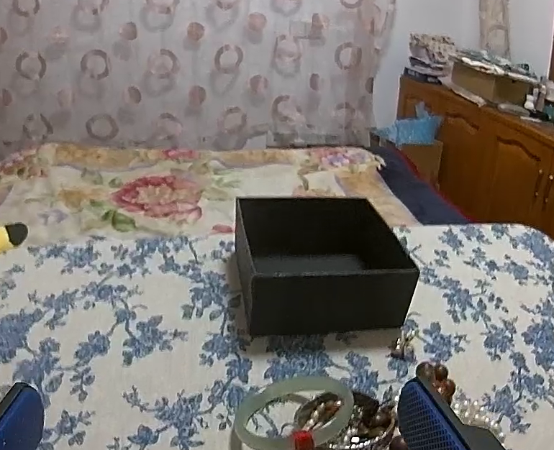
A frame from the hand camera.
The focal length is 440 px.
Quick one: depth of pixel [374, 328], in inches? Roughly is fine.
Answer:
I'd say 13 inches.
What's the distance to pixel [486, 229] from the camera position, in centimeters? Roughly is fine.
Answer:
The camera is 52 centimeters from pixel [486, 229].
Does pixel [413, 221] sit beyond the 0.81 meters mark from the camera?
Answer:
yep
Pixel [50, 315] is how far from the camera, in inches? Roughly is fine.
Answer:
13 inches from the camera.
